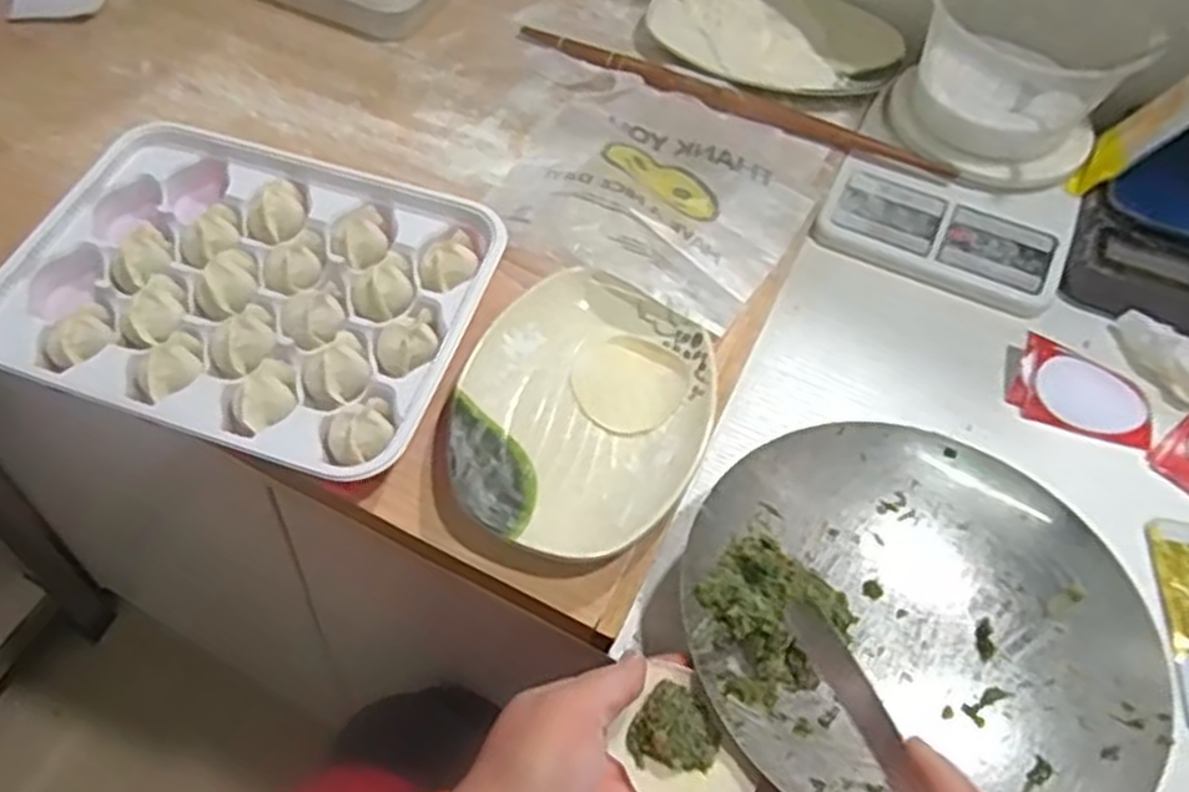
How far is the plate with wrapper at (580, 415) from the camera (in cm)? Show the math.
Edge pixels: (635, 288), (508, 543)
True size: about 16.3 cm
Size in the image = sqrt((635 - 508)^2 + (543 - 288)^2) = 285 px
Focal length: about 890 px
Distance from the camera = focal length * true size / size in the image = 890 * 16.3 / 285 = 50.9 cm
